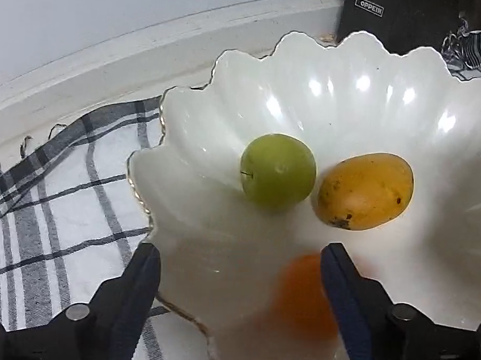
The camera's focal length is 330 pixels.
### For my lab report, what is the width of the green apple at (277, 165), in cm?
My estimate is 4.7 cm.

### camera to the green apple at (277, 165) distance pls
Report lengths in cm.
19.0 cm, roughly.

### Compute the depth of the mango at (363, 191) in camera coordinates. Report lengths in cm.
Approximately 18.1 cm.

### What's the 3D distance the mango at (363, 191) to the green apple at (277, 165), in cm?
Just about 5.3 cm.

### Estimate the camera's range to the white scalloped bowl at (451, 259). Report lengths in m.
Depth: 0.179 m.

